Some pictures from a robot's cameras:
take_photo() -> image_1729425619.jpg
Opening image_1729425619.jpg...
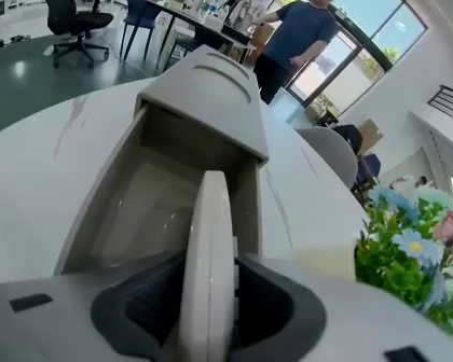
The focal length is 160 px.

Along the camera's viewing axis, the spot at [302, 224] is 23.1 centimetres out.
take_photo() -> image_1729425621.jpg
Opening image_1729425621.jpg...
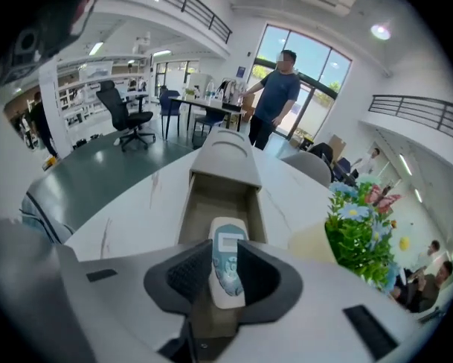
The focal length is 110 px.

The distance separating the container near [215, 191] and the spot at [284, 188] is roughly 21.2 centimetres.
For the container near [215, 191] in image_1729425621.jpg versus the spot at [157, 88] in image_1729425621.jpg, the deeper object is the spot at [157, 88] in image_1729425621.jpg.
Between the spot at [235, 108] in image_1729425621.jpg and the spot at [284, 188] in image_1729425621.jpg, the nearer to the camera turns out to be the spot at [284, 188] in image_1729425621.jpg.
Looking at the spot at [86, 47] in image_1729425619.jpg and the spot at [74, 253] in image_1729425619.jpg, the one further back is the spot at [86, 47] in image_1729425619.jpg.
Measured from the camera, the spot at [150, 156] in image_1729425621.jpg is 138.8 centimetres away.
